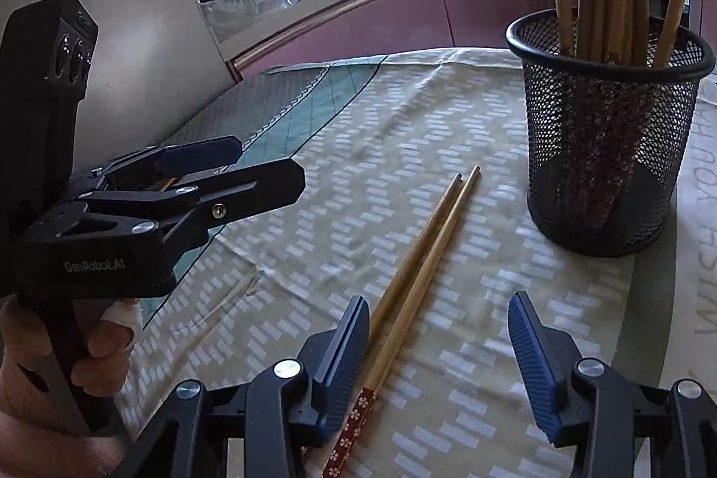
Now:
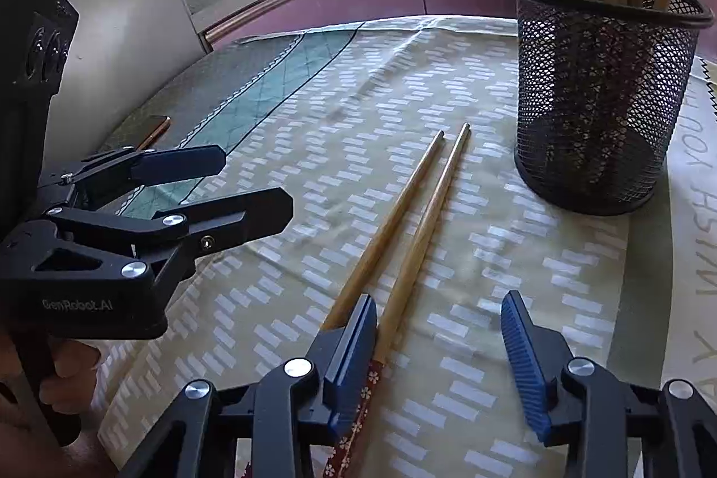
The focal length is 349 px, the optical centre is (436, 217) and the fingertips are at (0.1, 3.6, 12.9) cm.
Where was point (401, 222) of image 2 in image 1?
[419, 264]
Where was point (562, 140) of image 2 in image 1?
[569, 187]
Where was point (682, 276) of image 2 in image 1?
[682, 316]
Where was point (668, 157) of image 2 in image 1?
[676, 195]
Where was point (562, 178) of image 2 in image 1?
[570, 222]
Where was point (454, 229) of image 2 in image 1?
[466, 272]
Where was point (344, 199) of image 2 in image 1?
[367, 240]
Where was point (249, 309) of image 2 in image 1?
[280, 341]
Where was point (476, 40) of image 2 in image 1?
[495, 74]
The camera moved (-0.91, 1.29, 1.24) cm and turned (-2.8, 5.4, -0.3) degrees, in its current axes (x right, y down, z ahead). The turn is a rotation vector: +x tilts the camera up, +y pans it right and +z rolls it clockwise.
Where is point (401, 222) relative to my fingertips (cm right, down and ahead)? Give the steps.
In image 1: (419, 264)
Lens distortion: small
With the camera's turn undone = (419, 264) rotated by (2.8, -5.4, 0.3) degrees = (386, 247)
Shift in y = 247 - 222 = 25 px
Pixels from centre = 247 - 217 = 30 px
Depth = (focal length * move down - pixels from centre * move ahead) / shift = (349 * 1.29 - 30 * 1.24) / 25 = (450.21 - 37.2) / 25 = 413.01 / 25 = 16.5 cm
Right of the camera = (x - centre x) * depth / focal length = (401 - 436) * 16.5 / 349 = -1.7 cm
Down from the camera = (y - centre y) * depth / focal length = (222 - 217) * 16.5 / 349 = 0.2 cm
Offset = (right, down, depth) - fingertips = (-1.7, 0.2, 16.5) - (0.1, 3.6, 12.9) = (-1.8, -3.4, 3.6) cm
Between the fingers? no
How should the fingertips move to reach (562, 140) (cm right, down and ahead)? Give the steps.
In image 1: (569, 187)
Lens distortion: too large to triangulate
Depth by eye: about 13.5 cm
Right of the camera: about 5.2 cm
Down from the camera: about -3.2 cm
Offset = (right, down, depth) - fingertips = (5.2, -3.2, 13.5) - (0.1, 3.6, 12.9) = (5.1, -6.8, 0.6) cm
Between the fingers? no
